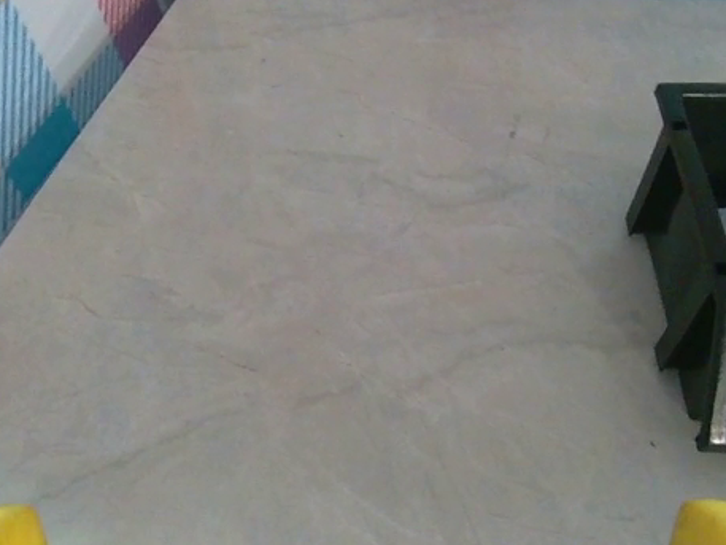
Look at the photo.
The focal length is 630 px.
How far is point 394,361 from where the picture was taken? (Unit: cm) Estimated at 32.9 cm.
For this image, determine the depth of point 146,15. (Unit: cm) Roughly 61.5 cm.
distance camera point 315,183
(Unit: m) Depth: 0.417 m.
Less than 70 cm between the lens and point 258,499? Yes
